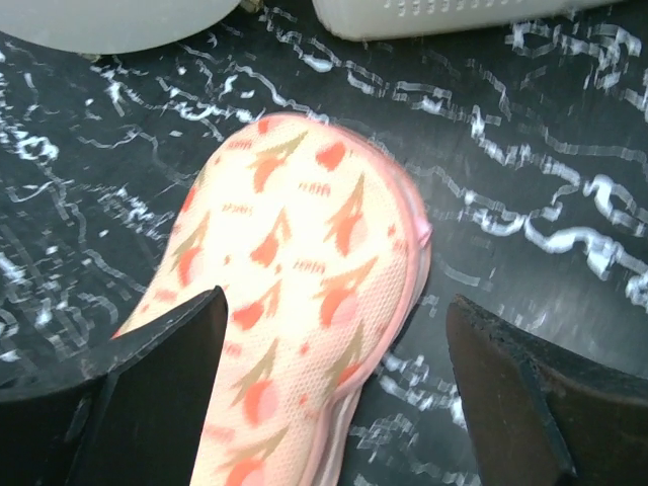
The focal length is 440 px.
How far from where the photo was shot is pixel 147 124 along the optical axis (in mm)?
381

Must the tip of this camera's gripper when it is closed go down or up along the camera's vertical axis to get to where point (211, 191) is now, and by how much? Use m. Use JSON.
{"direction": "up", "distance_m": 0.056}

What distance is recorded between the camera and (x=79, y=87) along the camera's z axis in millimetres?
403

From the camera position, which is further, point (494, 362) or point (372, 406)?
point (372, 406)

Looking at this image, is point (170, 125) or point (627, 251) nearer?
point (627, 251)

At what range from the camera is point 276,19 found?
0.38 metres

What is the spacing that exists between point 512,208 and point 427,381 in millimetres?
137

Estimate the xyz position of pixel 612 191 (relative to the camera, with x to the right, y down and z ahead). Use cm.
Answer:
(20.3, -3.6, 29.9)

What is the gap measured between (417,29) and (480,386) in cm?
30.3

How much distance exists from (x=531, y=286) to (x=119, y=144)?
349 mm

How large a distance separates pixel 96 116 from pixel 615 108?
0.42 meters

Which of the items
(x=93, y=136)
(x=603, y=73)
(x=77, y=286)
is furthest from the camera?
(x=93, y=136)

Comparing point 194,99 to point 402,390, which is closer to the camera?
point 402,390

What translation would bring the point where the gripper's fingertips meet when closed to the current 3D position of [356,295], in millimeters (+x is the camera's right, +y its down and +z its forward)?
(17, 12, 125)

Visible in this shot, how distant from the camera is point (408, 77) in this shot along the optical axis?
345 millimetres

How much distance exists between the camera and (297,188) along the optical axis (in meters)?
0.29

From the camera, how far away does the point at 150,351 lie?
3.71 inches

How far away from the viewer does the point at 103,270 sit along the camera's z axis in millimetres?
359

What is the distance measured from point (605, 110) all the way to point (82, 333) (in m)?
0.43

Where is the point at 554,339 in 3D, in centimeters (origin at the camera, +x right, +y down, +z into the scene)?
(15.5, 6.5, 28.6)

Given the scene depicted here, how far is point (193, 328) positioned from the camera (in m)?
0.12

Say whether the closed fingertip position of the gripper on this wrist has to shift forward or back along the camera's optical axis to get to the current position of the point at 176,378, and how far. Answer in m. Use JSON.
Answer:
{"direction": "back", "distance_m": 0.041}

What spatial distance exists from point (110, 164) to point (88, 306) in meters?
0.12

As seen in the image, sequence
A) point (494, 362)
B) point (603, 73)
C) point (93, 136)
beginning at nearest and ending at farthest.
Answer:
1. point (494, 362)
2. point (603, 73)
3. point (93, 136)

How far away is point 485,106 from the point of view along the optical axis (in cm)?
32.8

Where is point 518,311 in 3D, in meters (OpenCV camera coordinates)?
(0.134, 0.047, 0.294)

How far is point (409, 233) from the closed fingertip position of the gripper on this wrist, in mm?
133
